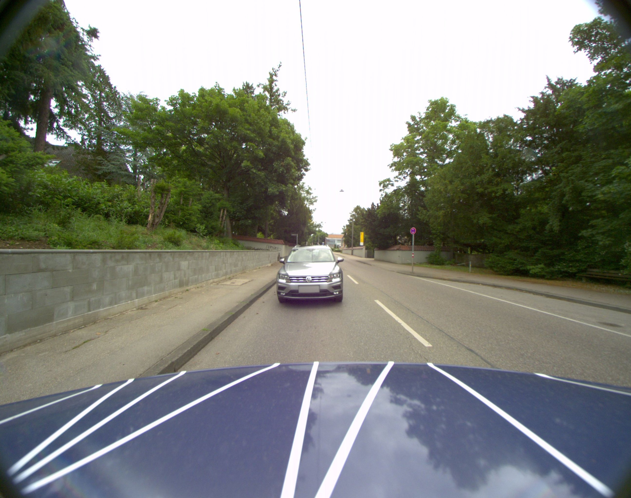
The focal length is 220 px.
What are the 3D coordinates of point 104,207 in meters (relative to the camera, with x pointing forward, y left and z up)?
(7.72, 7.40, 1.55)

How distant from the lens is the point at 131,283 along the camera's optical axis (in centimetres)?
467

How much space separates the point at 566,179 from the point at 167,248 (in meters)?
15.5

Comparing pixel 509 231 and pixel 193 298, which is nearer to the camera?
pixel 193 298

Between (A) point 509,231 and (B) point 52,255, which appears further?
(A) point 509,231

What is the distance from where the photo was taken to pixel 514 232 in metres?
13.3

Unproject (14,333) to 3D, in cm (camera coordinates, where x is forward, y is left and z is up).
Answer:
(286, 389, -105)

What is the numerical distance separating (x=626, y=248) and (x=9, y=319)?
16.2 meters

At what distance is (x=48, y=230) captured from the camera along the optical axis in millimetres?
5084

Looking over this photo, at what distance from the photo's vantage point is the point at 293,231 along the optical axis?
27345mm

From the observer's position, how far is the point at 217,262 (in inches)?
343

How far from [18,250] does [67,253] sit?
631 mm

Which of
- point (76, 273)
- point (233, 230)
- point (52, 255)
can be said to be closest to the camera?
point (76, 273)

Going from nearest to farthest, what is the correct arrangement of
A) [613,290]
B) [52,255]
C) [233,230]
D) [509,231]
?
[52,255]
[613,290]
[509,231]
[233,230]

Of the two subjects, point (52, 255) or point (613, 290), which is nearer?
point (52, 255)

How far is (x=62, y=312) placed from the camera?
341 centimetres

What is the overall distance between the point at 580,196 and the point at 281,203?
16.8 meters

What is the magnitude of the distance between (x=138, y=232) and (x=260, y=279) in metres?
5.16

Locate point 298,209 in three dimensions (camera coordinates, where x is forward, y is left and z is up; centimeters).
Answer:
(2689, 223, 506)

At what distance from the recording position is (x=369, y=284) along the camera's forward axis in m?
9.75

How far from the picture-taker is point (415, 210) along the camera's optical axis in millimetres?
27518

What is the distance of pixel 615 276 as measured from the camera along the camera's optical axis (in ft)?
32.1

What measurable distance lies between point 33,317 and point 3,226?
3469mm
